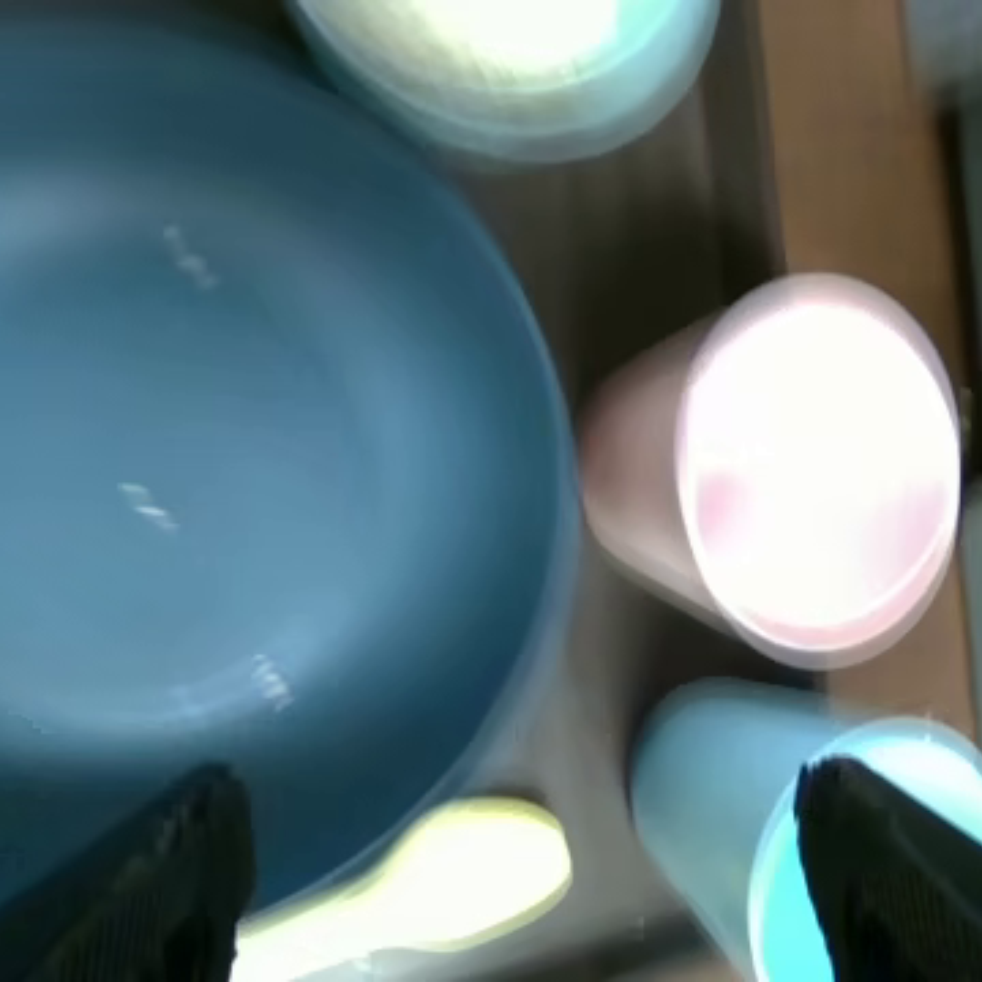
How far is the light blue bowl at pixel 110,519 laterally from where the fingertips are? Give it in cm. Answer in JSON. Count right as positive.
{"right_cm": -10.5}
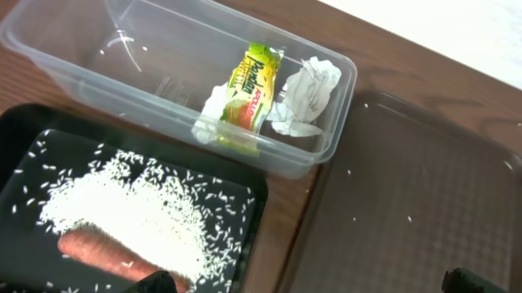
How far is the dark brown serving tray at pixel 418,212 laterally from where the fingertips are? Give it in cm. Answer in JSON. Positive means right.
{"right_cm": 14.6}
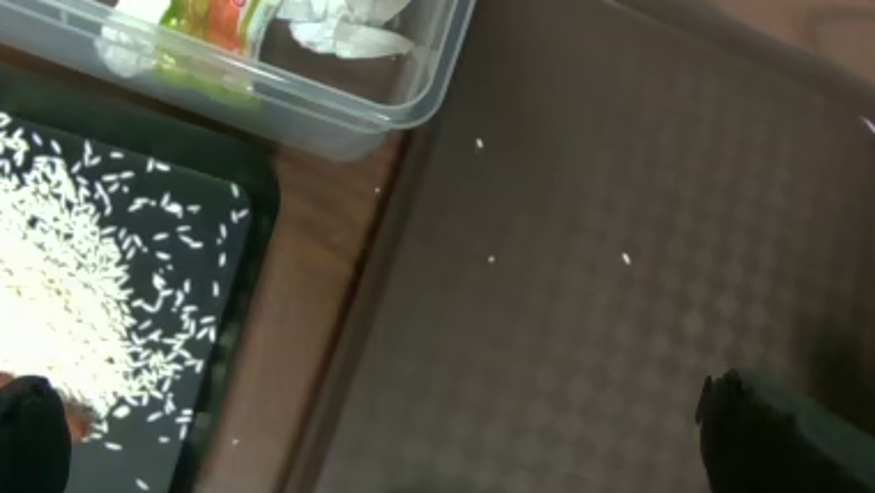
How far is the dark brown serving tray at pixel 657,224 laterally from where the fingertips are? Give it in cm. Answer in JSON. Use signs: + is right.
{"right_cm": 15.2}
